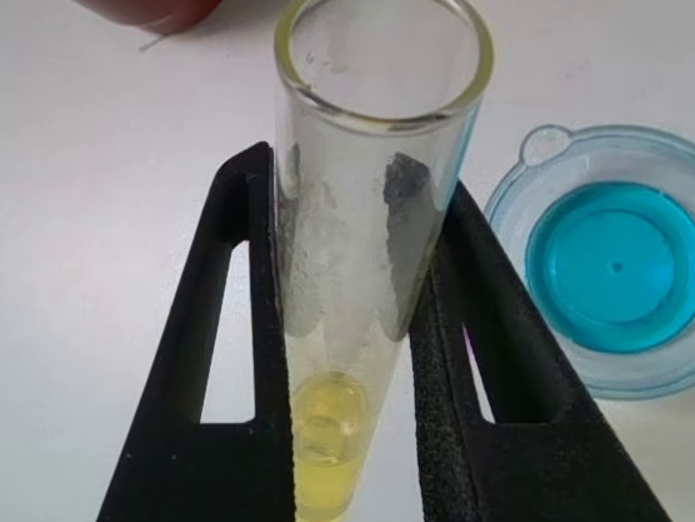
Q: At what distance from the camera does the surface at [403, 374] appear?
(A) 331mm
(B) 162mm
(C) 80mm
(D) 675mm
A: A
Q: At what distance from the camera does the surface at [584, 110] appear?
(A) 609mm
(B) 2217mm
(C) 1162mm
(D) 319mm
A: D
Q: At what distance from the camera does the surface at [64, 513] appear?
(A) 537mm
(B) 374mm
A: B
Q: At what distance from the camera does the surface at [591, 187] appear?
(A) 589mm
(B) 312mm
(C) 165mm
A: B
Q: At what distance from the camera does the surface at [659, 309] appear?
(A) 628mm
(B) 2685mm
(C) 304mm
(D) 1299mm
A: C
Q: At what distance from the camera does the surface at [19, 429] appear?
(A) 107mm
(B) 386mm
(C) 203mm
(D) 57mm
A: B
